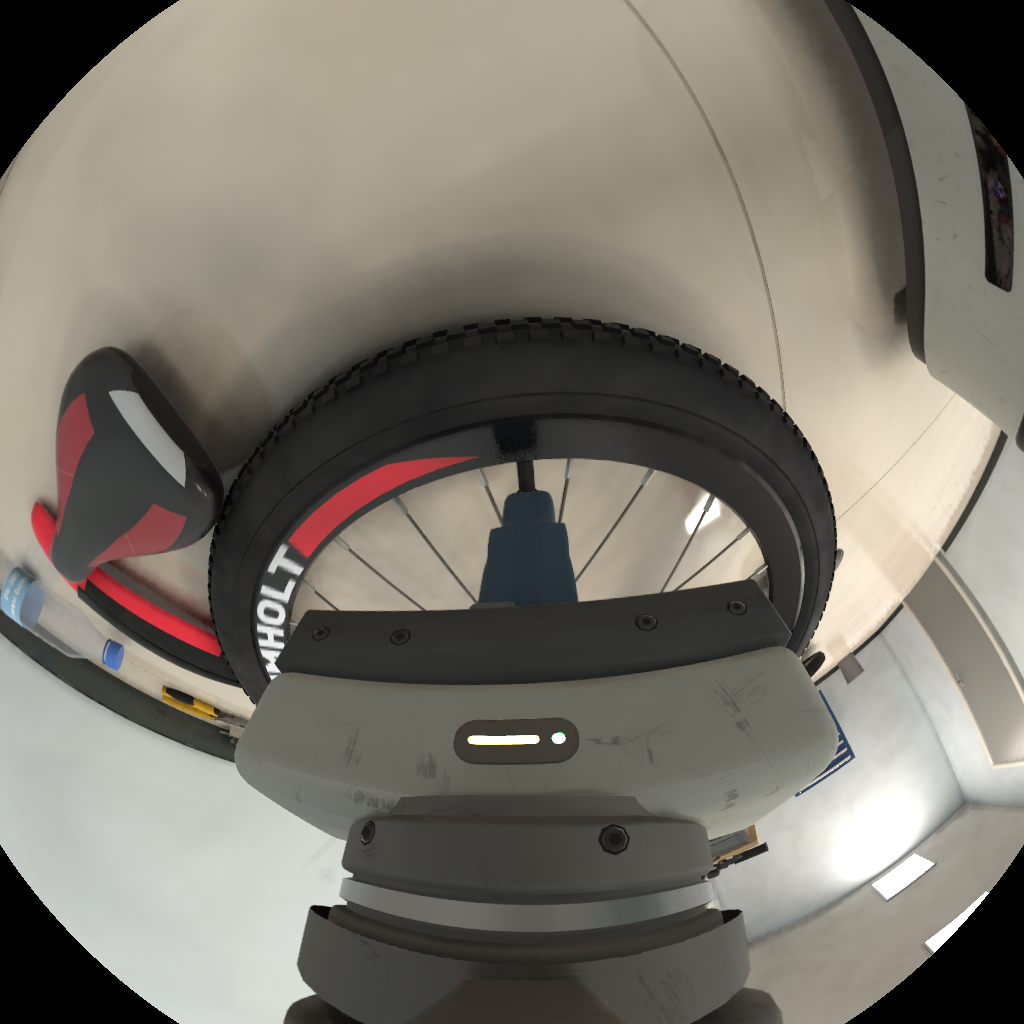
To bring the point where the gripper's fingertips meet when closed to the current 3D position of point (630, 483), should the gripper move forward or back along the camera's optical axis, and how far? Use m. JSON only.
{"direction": "forward", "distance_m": 0.091}

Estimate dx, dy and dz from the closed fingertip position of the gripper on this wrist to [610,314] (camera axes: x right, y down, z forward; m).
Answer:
(0.045, -0.105, 0.009)

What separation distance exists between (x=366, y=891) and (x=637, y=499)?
0.894 feet

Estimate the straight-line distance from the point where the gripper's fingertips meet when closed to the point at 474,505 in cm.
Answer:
8.2

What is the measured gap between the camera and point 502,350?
0.131 m

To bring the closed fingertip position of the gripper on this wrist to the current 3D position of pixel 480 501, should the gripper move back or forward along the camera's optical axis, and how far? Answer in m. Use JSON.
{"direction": "forward", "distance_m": 0.074}

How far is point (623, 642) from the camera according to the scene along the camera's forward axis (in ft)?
0.210

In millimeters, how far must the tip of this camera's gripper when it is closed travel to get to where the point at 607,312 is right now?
115

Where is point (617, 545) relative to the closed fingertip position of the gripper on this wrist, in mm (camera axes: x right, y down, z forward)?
(80, 28, 134)

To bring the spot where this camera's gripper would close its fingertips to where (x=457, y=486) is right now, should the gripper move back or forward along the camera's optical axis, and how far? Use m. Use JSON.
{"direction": "forward", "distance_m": 0.063}

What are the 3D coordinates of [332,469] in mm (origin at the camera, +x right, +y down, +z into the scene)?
(-79, -19, 149)

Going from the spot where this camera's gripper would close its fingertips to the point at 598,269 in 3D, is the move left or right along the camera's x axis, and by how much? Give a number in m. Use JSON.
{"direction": "right", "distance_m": 0.036}

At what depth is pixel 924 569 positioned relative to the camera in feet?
4.818

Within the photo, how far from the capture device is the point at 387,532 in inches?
9.37

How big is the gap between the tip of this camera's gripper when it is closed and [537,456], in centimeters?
2.6

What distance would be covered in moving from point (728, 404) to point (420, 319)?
150 millimetres

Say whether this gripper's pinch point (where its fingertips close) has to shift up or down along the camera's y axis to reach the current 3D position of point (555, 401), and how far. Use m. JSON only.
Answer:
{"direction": "up", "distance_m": 0.044}

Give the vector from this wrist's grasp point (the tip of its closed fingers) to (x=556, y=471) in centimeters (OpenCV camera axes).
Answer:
(2.1, -2.6, 7.1)

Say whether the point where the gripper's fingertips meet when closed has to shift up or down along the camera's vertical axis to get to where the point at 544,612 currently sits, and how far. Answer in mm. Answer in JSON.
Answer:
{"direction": "down", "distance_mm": 21}

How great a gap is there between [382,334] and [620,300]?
0.407ft
